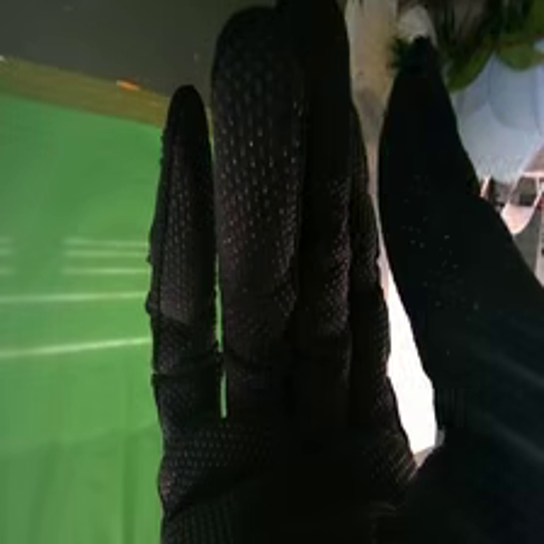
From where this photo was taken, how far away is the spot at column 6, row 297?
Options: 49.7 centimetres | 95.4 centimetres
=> 95.4 centimetres
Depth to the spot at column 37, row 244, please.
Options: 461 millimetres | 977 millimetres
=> 977 millimetres
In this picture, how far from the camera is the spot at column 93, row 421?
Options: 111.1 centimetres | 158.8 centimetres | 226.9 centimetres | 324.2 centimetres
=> 111.1 centimetres
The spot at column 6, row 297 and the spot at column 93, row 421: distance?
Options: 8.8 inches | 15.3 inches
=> 15.3 inches
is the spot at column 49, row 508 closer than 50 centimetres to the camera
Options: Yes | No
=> No
